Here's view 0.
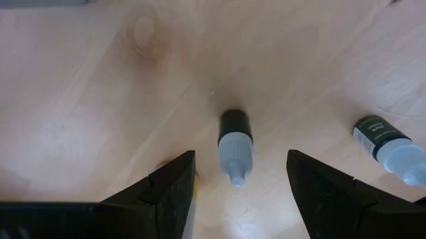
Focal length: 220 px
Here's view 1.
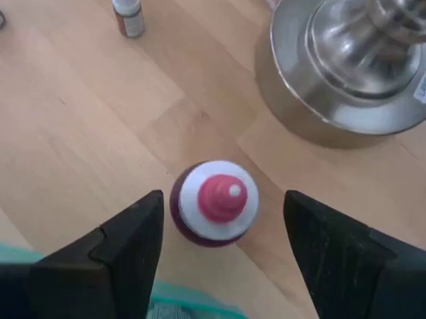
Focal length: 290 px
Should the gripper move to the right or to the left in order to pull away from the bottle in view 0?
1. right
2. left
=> 2
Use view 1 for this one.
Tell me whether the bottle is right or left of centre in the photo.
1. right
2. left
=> 2
